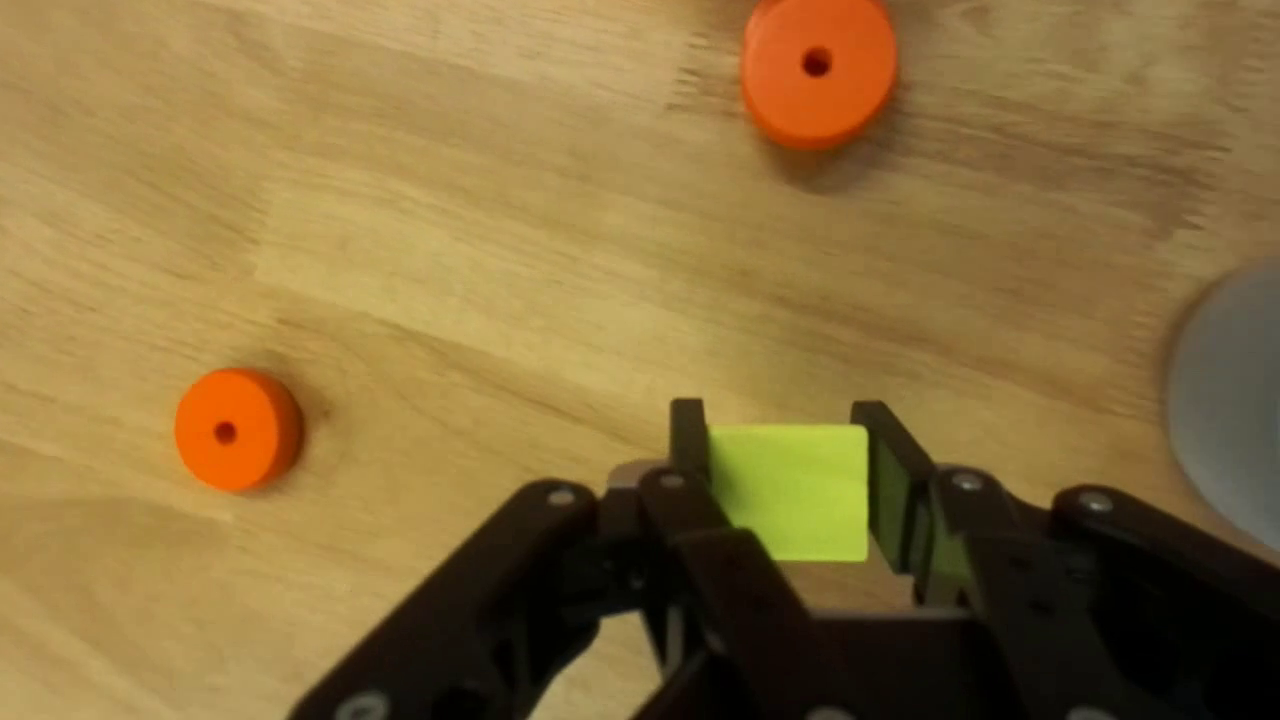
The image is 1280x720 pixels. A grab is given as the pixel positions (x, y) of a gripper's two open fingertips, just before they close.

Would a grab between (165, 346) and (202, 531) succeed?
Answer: No

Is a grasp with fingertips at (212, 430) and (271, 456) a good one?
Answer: No

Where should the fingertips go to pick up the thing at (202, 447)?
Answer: [[230, 333], [265, 521]]

